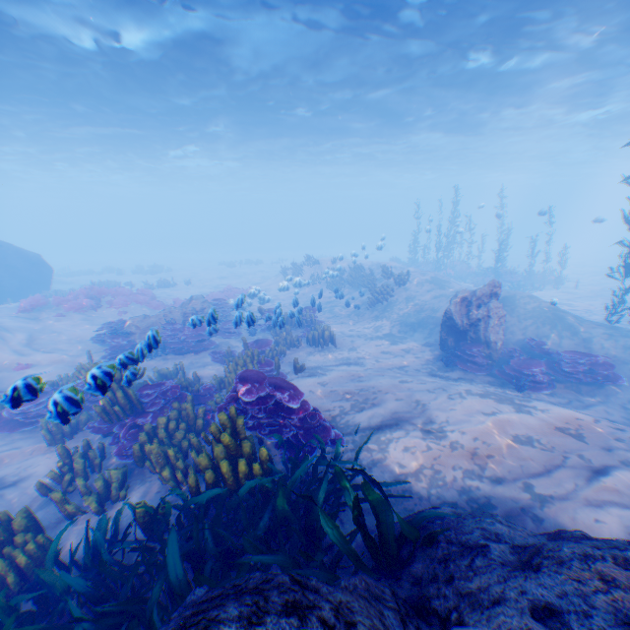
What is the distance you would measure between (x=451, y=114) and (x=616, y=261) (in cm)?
3004

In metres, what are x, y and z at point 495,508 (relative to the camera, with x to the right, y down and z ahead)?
(2.25, 2.41, 3.93)

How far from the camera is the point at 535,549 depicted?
2701mm

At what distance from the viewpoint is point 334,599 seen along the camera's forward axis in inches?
82.3

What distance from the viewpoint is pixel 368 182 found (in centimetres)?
6175

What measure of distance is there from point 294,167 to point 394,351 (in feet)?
127

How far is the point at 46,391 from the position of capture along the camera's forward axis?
905 centimetres

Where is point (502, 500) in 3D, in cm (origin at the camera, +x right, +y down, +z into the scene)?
(240, 237, 402)

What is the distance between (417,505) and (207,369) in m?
9.08

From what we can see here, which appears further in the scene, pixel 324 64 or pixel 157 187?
pixel 157 187

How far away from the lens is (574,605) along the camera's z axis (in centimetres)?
207

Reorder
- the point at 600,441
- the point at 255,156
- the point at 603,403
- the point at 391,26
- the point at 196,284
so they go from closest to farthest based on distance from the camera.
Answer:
the point at 600,441 → the point at 603,403 → the point at 391,26 → the point at 196,284 → the point at 255,156

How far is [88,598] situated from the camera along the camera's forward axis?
333 centimetres

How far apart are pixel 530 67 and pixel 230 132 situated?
69.5 ft

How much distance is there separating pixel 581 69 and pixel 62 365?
28.9 meters

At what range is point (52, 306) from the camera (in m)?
16.8

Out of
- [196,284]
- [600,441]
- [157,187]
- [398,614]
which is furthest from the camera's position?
[157,187]

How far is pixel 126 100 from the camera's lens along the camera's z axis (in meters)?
19.6

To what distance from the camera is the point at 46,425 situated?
7766 mm

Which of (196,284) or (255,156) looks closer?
(196,284)

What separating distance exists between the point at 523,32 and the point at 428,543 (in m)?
19.4

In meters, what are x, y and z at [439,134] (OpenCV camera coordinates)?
(11.43, -16.58, 28.92)

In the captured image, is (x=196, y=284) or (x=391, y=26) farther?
(x=196, y=284)
